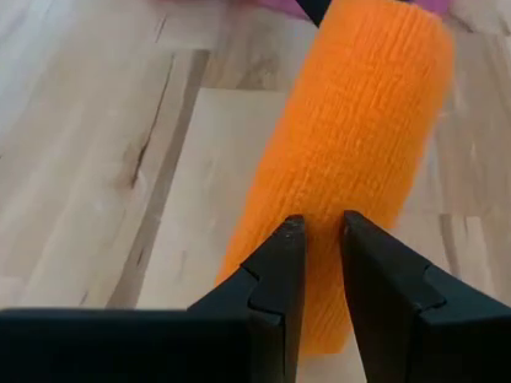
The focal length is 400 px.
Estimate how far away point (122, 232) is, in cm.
16.5
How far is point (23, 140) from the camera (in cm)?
19.2
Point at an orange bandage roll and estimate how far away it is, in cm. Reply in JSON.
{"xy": [338, 166], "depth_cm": 11.3}
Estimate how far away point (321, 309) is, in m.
0.116
